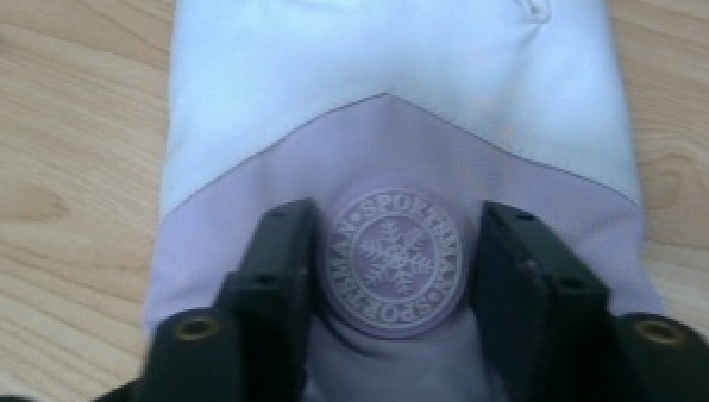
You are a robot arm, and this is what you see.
Question: farther from camera: pixel (160,79) than pixel (189,98)?
Answer: yes

Question: If I'm looking through this camera, how far away is pixel (676,143) in cm? Tell me briefly.
Answer: 13.6 cm.

Question: What's the distance from my viewpoint to pixel (231,174) in cm? Tell me briefly.
Answer: Looks like 9.9 cm.

Question: Estimate the true distance between pixel (367,274) and pixel (503,272). [cm] Tell me briefly.
Answer: Close to 2.4 cm.

